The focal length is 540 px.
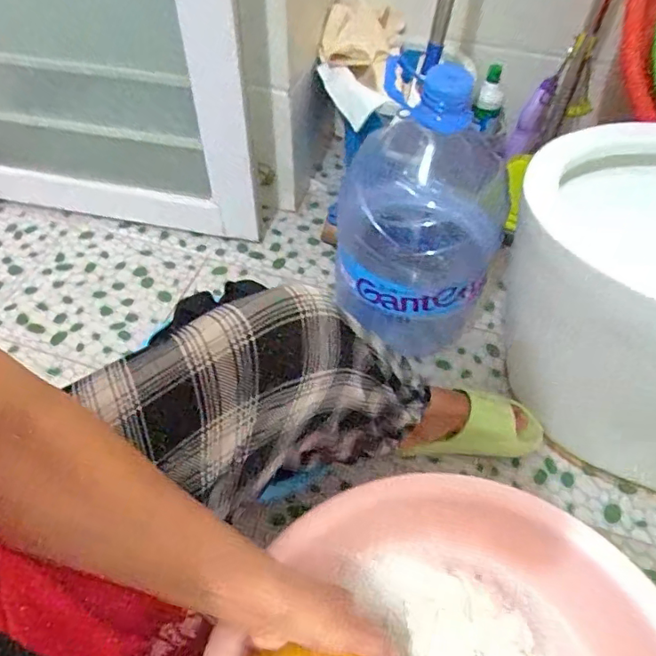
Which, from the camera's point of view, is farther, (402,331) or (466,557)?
(402,331)

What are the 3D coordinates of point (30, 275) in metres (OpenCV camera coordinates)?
(-0.591, -0.105, 1.067)

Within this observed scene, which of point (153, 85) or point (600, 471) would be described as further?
point (153, 85)

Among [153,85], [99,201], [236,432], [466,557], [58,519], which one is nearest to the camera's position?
[58,519]

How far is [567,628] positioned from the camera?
0.489m

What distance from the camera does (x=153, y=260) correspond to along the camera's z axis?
1098 millimetres

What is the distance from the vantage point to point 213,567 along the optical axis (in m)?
0.363

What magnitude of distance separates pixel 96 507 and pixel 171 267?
0.809 m

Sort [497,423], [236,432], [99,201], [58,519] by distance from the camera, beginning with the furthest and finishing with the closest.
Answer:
[99,201]
[497,423]
[236,432]
[58,519]

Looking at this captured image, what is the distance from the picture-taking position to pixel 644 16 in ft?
2.653

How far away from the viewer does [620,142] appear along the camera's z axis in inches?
27.73

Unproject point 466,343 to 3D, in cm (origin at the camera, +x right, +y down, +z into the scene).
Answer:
(26.6, 3.0, 103.2)

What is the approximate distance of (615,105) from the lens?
1.007 m

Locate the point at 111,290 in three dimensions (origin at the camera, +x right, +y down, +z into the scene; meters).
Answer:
(-0.421, -0.073, 1.044)

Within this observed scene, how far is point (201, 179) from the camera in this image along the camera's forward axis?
1.019m

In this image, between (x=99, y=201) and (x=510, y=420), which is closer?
(x=510, y=420)

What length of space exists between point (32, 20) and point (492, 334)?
0.962 meters

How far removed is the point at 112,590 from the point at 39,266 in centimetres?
87.8

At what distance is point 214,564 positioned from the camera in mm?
363

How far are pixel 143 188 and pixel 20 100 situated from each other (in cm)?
25.2

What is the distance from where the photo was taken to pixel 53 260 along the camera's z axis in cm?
109.6

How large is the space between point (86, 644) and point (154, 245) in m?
0.871

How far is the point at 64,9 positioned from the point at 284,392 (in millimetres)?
814
